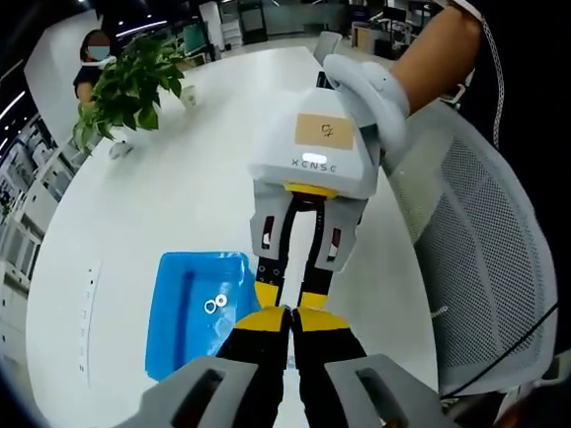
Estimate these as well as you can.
the spot at pixel <376, 47> depth value	3.420 m.
the spot at pixel <374, 257> distance to camera	0.256 m.
nearer the camera, the spot at pixel <207, 173> or the spot at pixel <455, 261>	The spot at pixel <455, 261>.
which nearer the spot at pixel <201, 154> or the spot at pixel <430, 320>	The spot at pixel <430, 320>.
line length the spot at pixel <207, 173> to the spot at pixel <201, 154>	0.081 m.
measured depth of the spot at pixel <325, 249>	0.157 m.
Distance (the spot at pixel <325, 249>, the spot at pixel <376, 47>)	5.568 m.
